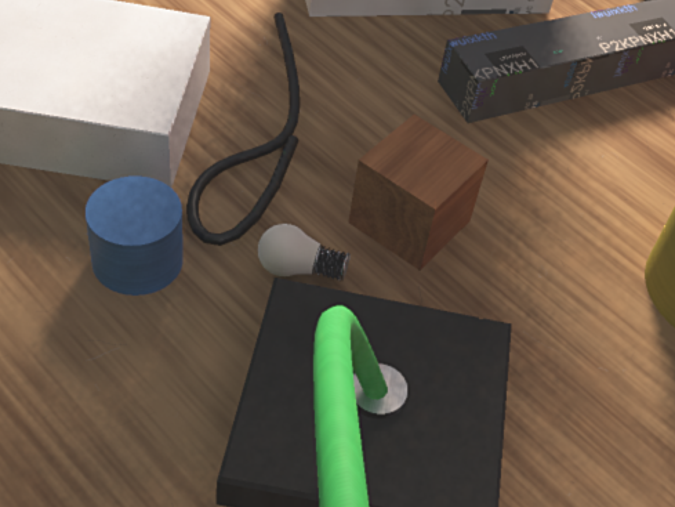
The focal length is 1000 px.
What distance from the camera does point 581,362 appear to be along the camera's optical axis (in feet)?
1.781

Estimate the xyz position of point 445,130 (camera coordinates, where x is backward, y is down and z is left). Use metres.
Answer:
(-0.651, -0.081, -0.071)

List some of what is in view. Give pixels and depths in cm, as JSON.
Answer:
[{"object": "block", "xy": [416, 191], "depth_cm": 54.0}, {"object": "cylinder", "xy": [135, 235], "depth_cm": 51.6}]

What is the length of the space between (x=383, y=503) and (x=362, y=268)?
15.7 centimetres

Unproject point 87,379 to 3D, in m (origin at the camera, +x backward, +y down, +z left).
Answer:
(-0.509, 0.062, 0.123)

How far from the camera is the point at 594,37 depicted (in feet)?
2.200

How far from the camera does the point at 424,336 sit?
1.679 feet

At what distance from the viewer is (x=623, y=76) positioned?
0.689 metres

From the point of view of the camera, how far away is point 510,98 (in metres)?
0.655

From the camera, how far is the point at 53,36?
0.601 meters

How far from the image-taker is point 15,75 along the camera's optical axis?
0.577 m

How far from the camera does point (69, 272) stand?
1.802 ft

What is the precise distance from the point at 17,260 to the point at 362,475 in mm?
360
